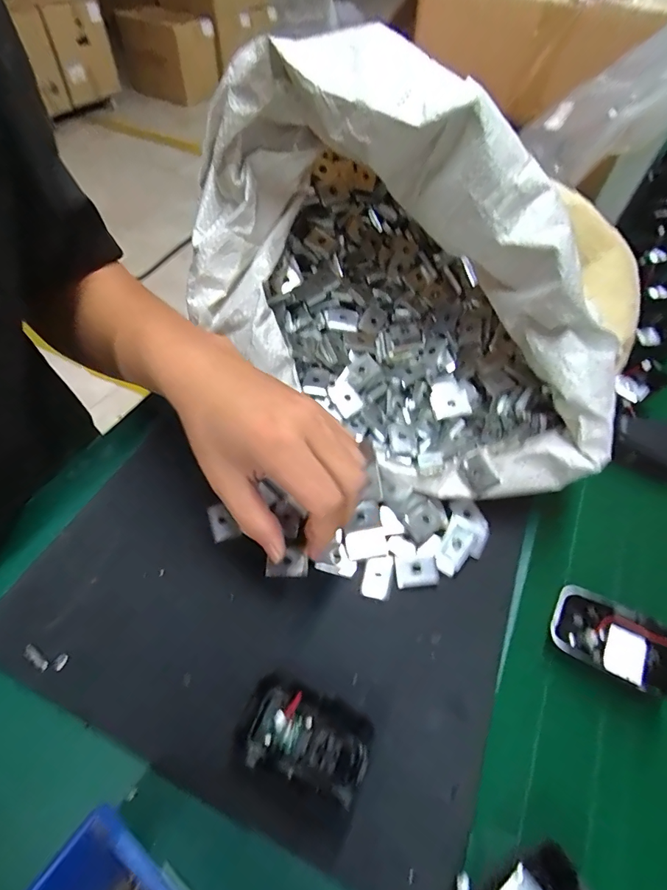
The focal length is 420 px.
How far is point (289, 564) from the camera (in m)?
0.287
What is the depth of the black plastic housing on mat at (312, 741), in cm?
22.9
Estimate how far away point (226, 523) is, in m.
0.304
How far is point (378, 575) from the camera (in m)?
0.285
